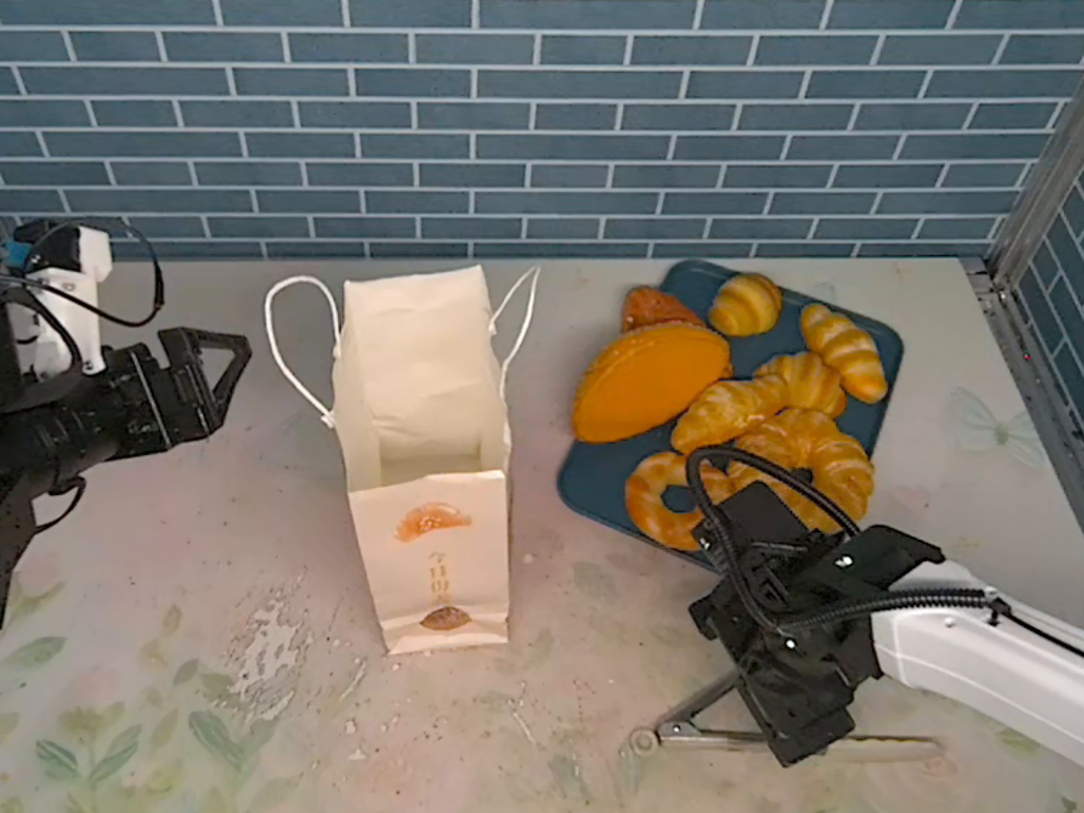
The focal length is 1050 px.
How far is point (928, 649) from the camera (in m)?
0.575
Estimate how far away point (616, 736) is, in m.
0.888
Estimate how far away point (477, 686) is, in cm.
91.8
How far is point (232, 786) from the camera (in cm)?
86.2
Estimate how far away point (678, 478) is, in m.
1.027
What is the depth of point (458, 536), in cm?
78.0
